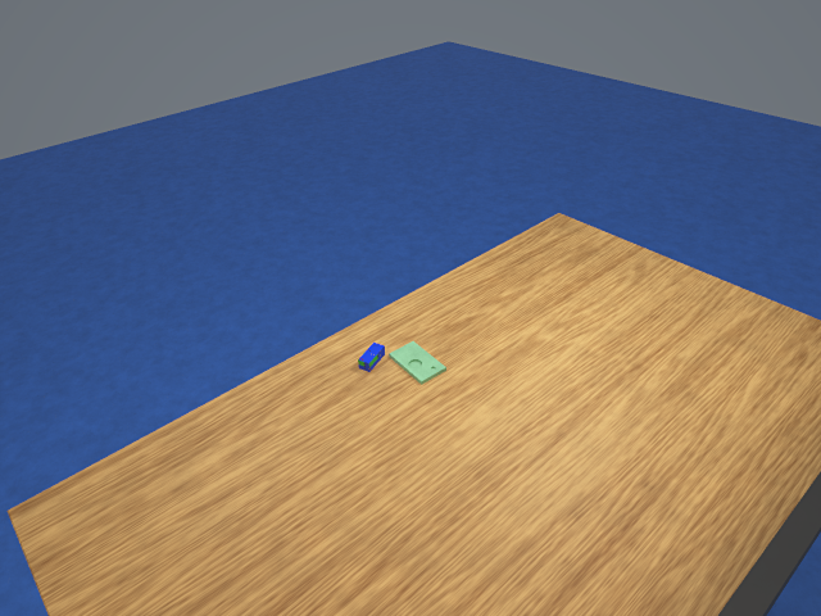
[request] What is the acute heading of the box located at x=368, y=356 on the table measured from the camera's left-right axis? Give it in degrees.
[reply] 61
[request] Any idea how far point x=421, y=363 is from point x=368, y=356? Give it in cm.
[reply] 10.0
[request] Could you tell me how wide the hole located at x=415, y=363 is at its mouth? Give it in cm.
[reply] 2.6
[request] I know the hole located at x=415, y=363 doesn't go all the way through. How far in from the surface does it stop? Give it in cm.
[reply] 0.5
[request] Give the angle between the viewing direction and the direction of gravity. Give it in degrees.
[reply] 53
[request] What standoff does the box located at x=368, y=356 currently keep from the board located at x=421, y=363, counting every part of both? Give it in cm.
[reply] 1.0
